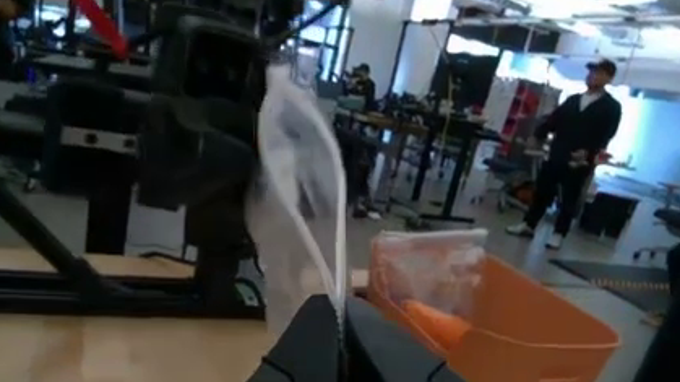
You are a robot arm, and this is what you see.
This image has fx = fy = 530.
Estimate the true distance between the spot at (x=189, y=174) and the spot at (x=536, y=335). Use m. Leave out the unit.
0.51
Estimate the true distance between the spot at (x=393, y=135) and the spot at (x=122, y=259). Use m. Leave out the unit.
4.33
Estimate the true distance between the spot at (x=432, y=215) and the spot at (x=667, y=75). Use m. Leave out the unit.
2.88
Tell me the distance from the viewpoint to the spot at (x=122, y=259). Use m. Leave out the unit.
0.72
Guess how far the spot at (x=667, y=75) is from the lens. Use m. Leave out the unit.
5.66
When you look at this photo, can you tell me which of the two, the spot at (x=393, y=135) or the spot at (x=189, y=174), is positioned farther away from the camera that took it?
spot at (x=393, y=135)
